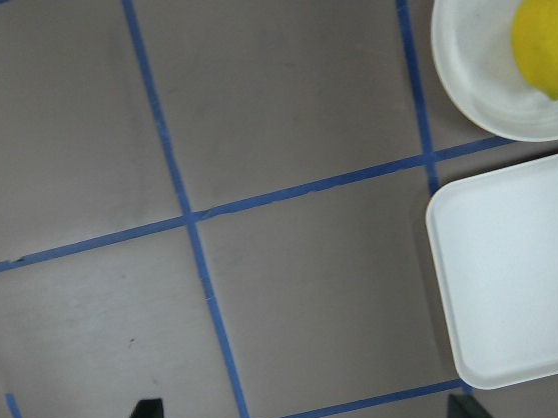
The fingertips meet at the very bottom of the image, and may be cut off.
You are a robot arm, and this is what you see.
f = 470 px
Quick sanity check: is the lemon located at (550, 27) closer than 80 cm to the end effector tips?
yes
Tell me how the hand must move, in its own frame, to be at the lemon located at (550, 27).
20.7 cm to the right; 20.0 cm up; 22.4 cm forward
